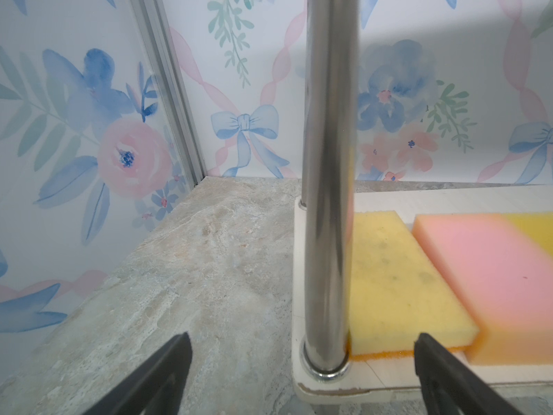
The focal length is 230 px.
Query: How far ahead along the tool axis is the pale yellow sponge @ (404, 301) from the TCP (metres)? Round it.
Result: 0.04
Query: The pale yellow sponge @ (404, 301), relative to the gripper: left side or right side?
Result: right
